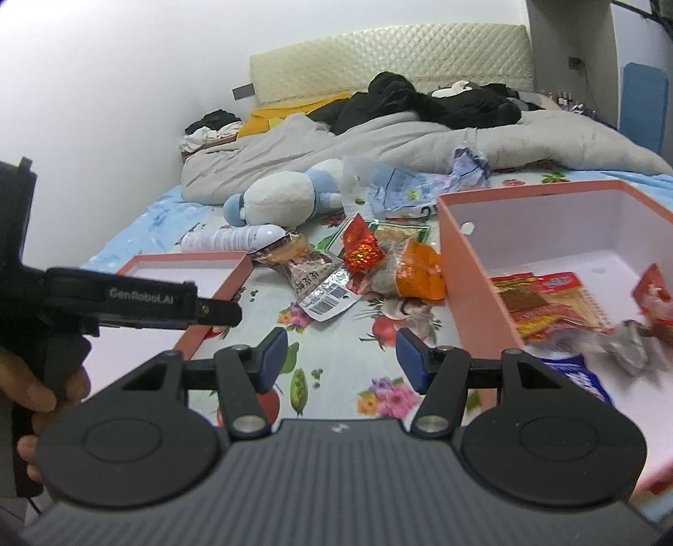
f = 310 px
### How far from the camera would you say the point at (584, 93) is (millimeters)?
1351

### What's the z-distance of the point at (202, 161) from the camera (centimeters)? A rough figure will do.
106

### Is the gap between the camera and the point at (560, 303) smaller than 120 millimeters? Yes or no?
no

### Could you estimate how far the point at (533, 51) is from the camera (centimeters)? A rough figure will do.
136

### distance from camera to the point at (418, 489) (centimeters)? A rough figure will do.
4

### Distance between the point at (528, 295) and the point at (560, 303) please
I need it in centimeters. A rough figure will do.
4

